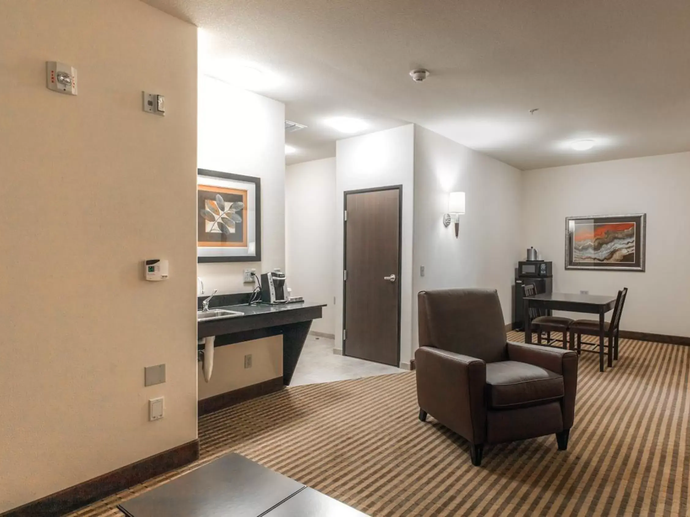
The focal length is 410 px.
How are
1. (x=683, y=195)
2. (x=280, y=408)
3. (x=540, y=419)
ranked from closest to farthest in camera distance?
(x=540, y=419) < (x=280, y=408) < (x=683, y=195)

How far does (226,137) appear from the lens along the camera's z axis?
3.44 metres

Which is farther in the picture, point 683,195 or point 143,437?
point 683,195

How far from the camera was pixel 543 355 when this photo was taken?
2.60 m

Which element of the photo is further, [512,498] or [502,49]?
[502,49]

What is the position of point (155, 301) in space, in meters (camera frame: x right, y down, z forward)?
(-1.05, 0.24, 2.46)

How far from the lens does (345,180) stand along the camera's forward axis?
16.6 feet

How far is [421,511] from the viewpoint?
196cm

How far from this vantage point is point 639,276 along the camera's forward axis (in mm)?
5547

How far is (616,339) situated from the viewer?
450 cm

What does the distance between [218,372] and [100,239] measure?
5.05 feet

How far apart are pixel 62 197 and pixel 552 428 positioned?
2.94 meters

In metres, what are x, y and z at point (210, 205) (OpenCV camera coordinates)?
(-1.02, -0.41, 3.33)

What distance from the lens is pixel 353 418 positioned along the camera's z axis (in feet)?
10.3

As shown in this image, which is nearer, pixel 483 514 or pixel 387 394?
pixel 483 514

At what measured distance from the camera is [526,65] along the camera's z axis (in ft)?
9.46

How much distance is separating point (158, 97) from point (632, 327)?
643 cm

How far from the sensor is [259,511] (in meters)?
1.47

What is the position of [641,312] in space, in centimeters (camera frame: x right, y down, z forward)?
(429, 79, 553)

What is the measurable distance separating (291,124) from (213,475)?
3.65 m

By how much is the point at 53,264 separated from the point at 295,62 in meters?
1.98

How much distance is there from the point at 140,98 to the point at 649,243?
6283mm

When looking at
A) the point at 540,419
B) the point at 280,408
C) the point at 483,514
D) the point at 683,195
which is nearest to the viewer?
the point at 483,514
